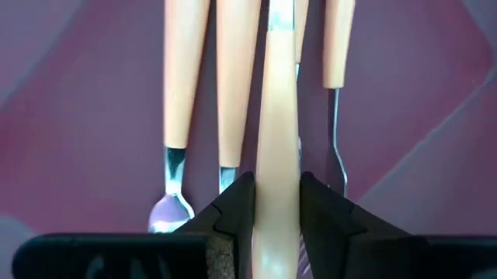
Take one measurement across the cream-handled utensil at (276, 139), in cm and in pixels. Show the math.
True span: about 1.5 cm
Opposite edges: (258, 139), (298, 139)
Span in the image = 298 - 258 = 40 px
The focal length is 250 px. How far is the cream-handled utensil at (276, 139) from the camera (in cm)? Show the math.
Distance from the camera = focal length * true span / span in the image = 250 * 1.5 / 40 = 9.4 cm
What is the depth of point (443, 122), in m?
0.14
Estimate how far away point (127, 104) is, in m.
0.13
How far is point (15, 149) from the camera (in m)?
0.13
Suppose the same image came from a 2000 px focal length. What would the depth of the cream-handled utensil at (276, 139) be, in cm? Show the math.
Distance from the camera = focal length * true span / span in the image = 2000 * 1.5 / 40 = 75.0 cm
